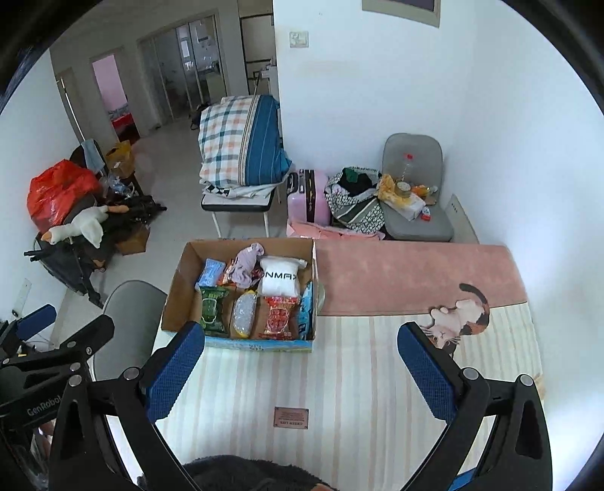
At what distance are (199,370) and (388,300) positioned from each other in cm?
52.9

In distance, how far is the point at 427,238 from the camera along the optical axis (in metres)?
1.131

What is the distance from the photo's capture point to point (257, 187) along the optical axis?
1291 millimetres

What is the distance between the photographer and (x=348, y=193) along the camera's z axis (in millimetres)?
1300

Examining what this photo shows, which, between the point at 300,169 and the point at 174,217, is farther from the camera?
the point at 174,217

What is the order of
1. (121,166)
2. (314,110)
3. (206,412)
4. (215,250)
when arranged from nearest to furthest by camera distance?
1. (206,412)
2. (215,250)
3. (314,110)
4. (121,166)

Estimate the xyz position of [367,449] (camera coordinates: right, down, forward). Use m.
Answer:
(0.152, 0.436, 0.373)

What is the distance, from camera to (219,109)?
1.191 metres

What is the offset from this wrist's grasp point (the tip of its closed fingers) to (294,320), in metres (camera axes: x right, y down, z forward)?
(-0.014, 0.122, 0.425)

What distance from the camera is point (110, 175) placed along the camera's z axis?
1.600 m

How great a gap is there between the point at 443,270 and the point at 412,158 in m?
0.825

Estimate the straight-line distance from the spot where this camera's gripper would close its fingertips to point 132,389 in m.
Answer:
0.095

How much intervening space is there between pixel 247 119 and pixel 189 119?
11.786ft

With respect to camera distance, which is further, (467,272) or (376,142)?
(376,142)

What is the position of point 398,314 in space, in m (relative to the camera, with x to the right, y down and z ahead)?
(0.265, 0.157, 0.568)

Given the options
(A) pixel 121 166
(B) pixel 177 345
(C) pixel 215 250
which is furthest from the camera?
(A) pixel 121 166

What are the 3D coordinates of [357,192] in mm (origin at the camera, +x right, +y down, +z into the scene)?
(340, -375, 1301)

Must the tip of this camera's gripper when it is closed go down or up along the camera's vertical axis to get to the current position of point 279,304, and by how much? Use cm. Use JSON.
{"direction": "down", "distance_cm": 8.1}

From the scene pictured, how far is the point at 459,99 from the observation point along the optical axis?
83.7cm

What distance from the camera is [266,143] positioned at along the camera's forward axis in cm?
120.7

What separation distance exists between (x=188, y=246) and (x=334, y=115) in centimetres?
103.2

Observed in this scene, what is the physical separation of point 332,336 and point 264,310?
0.187 metres

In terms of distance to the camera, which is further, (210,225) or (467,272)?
(210,225)

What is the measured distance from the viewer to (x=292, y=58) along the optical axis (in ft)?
2.769

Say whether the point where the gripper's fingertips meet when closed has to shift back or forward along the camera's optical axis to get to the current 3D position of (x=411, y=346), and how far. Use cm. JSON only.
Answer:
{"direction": "back", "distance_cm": 3.5}

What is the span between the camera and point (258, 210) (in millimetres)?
1324

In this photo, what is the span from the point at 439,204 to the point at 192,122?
12.775 ft
